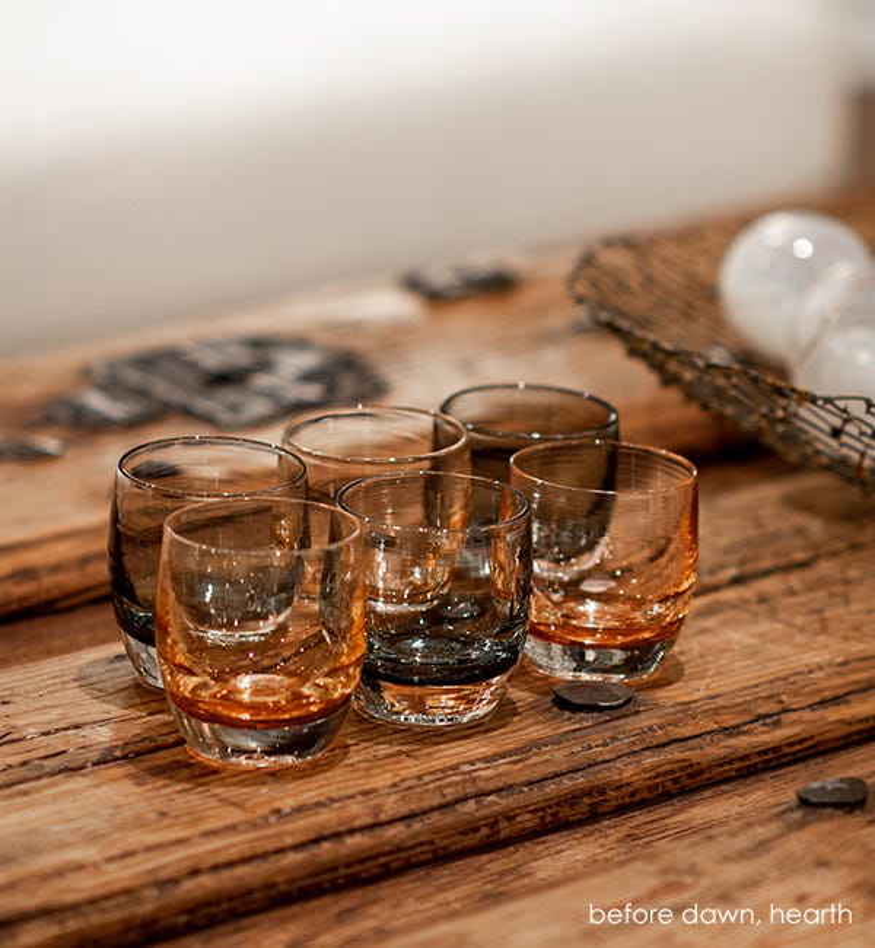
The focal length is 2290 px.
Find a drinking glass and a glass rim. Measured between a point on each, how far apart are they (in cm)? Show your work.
Drinking glass: pixel (260, 626), depth ≈ 83.9 cm
Glass rim: pixel (264, 547), depth ≈ 87.2 cm
Offset across the image ≈ 2.8 cm
Depth offset = 87.2 − 83.9 = 3.3 cm
Straight-line distance = √(offset across the image² + depth offset²) = √(2.8² + 3.3²) = 4.3 cm
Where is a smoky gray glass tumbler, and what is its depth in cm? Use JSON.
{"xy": [166, 493], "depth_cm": 87.3}
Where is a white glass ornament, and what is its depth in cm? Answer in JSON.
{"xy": [785, 277], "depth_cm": 123.3}
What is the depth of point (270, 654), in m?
0.848
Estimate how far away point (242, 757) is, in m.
0.854
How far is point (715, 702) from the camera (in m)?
0.922
